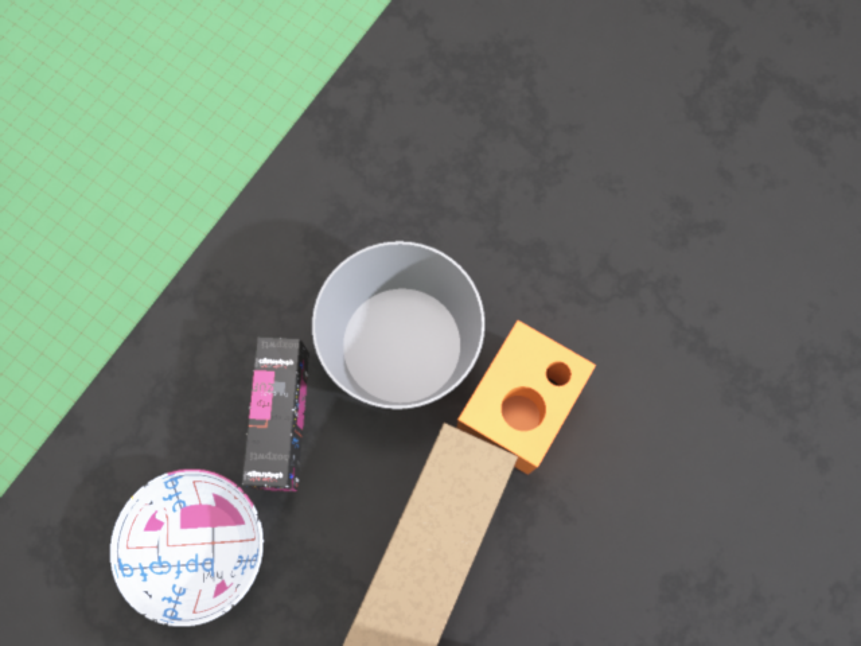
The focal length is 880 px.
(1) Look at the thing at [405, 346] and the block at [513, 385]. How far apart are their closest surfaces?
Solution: Approx. 0.01 m.
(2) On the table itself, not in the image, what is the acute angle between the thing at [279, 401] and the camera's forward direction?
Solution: Approx. 4 deg.
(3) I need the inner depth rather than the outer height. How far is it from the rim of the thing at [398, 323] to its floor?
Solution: Approx. 0.07 m.
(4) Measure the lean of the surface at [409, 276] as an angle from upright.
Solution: Approx. 12 deg.
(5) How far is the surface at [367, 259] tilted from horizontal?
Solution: Approx. 80 deg.
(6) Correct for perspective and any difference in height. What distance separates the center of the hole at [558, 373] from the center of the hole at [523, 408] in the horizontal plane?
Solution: Approx. 0.04 m.
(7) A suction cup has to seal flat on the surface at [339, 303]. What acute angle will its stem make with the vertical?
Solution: Approx. 78 deg.
